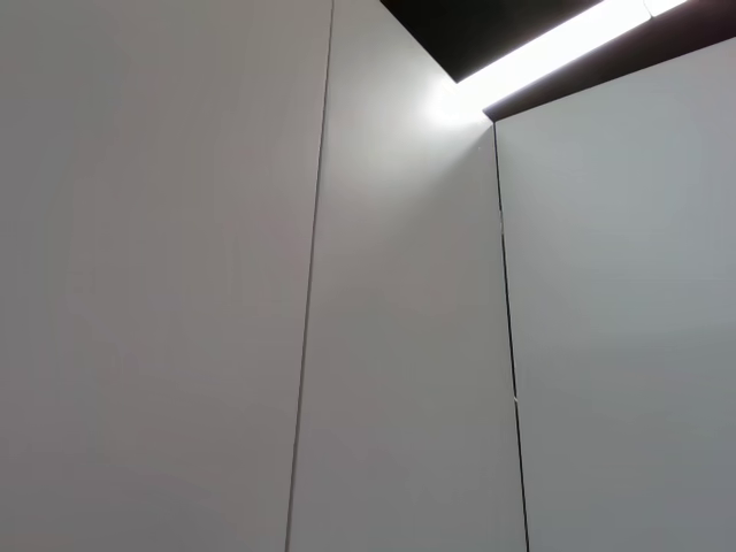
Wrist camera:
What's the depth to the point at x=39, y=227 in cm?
44.7 cm.
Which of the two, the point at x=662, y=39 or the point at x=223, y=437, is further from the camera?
The point at x=662, y=39.
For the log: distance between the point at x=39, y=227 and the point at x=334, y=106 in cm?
39.8 cm.
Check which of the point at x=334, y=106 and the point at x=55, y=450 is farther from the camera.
The point at x=334, y=106.
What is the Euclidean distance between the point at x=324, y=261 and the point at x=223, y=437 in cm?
22.3 cm.
